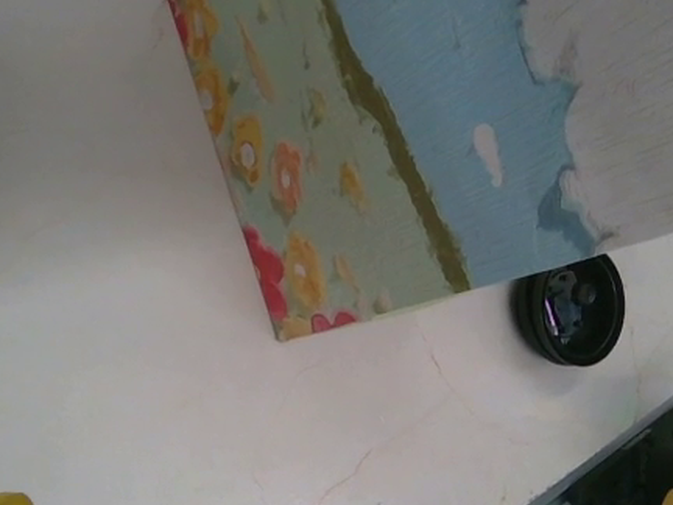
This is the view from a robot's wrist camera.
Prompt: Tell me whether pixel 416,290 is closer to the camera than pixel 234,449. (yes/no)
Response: yes

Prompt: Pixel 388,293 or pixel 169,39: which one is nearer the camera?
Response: pixel 388,293

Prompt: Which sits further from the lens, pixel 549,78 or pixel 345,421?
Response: pixel 345,421

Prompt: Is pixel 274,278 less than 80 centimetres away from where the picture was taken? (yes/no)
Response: yes

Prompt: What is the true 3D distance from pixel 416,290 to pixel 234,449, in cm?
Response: 14.4 centimetres

